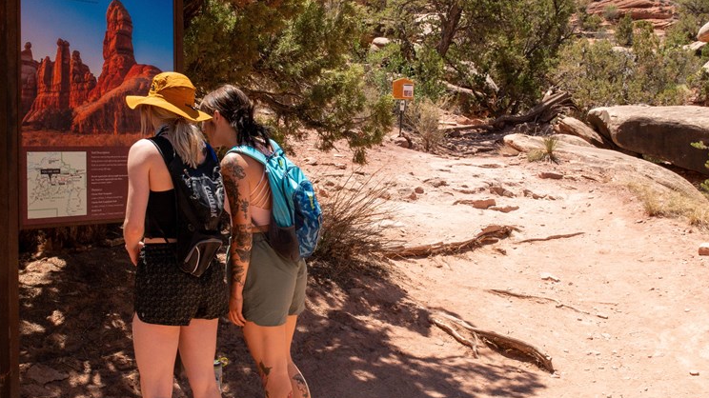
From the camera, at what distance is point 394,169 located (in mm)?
12239

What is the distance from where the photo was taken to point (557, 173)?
12193mm

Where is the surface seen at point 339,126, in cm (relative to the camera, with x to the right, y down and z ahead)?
(-13, -62, 713)

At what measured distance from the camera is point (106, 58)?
4.69 metres

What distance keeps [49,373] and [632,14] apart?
5187cm

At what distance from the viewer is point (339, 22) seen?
22.6ft

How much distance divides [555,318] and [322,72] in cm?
294

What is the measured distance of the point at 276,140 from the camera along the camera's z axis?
6.88m

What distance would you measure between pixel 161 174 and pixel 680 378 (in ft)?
15.1

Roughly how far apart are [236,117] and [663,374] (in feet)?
14.0

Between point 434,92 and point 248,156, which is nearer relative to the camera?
point 248,156

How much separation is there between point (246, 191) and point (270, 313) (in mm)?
558

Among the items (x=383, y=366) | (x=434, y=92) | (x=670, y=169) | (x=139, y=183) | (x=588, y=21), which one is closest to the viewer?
(x=139, y=183)

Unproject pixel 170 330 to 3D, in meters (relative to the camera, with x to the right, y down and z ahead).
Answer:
(-0.75, 0.54, 3.37)

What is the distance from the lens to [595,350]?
266 inches

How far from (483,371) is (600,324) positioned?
167cm

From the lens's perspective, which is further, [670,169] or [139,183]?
[670,169]

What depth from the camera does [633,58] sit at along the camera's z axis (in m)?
23.5

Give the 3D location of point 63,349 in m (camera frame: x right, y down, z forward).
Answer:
(-1.89, 0.98, 5.36)

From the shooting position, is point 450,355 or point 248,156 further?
point 450,355

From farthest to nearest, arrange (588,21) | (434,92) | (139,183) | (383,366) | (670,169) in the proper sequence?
(588,21)
(434,92)
(670,169)
(383,366)
(139,183)

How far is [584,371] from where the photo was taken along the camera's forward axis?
20.8ft

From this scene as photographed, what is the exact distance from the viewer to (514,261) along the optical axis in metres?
8.82
